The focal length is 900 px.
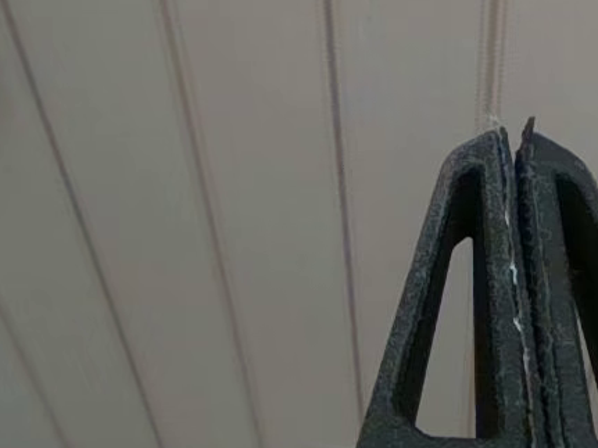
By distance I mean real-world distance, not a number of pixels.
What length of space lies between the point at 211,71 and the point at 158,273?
0.224 meters

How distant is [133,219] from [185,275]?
7.1 centimetres

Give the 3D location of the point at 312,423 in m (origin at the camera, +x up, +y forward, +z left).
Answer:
(-0.203, 0.935, -0.017)

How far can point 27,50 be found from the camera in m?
0.675

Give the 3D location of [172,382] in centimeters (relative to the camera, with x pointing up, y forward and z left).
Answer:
(-15.4, 91.6, 12.0)

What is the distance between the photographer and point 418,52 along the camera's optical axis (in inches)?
24.36

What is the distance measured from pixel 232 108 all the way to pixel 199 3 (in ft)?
0.286

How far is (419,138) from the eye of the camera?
66.9 cm

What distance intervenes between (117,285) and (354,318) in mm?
211

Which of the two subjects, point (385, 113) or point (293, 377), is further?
point (293, 377)

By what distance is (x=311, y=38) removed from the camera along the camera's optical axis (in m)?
0.627

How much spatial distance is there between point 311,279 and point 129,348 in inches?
8.25

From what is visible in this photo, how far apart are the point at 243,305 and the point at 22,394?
282 millimetres

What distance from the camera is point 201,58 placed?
653 millimetres

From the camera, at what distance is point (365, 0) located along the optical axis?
599 mm

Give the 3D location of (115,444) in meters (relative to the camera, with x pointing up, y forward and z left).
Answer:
(-0.234, 1.005, 0.190)

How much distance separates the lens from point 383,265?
76.7 cm

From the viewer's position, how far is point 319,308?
0.813m

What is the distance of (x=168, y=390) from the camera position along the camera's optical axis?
0.928 meters
